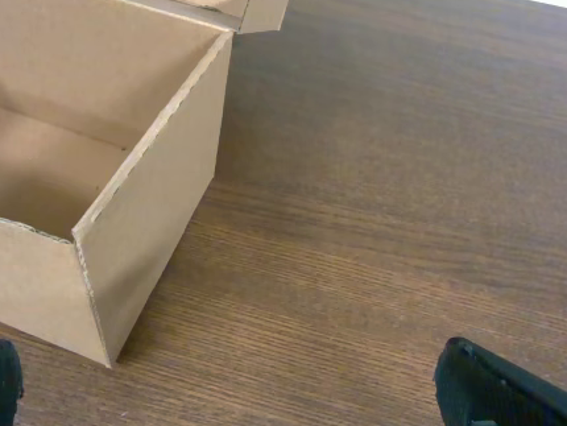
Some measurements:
(1) i need the depth for the box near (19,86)
(in centimetres) A rough figure will do. Reply in plain English.
Solution: Roughly 27cm from the viewpoint.
(2) quick check: the box left or right of the tool tip
Reply in plain English.
Solution: I'd say left.
(3) To aim the TCP right at the box, is that up or down in the image? Reply in plain English.
Solution: In the picture, up.
